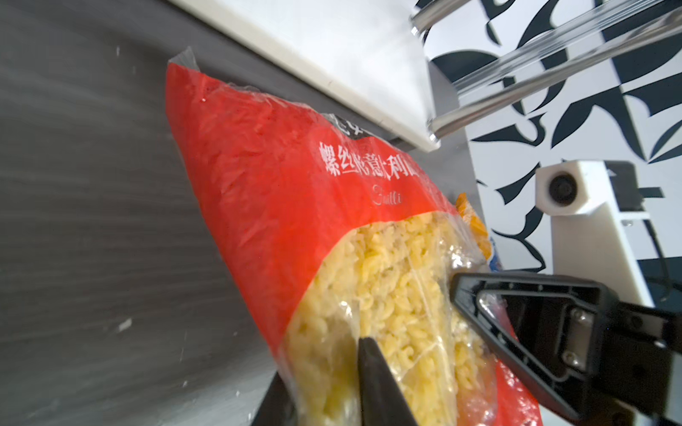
The spot at column 263, row 386 to the spot at column 607, row 380, how far? Report lengths in centimetres.
19.4

The spot at column 616, row 124 to the spot at column 187, row 336, how far? Report lengths in centimetres.
84.2

The spot at column 152, row 247 to the spot at column 288, row 351, how far? Report lengths in centimetres.
13.2

I need to know: is the spot at column 263, row 386 over 9.7 centimeters from the camera? Return a boolean.
true

Now determine: the spot at column 354, row 24 or the spot at column 152, row 247, which is farther from the camera?
spot at column 354, row 24

In this image, which is closer: the spot at column 187, row 336 or the spot at column 616, row 124?
spot at column 187, row 336

I'd like the distance from the camera to the spot at column 607, row 380. Report lengths in centimetres.
15.0

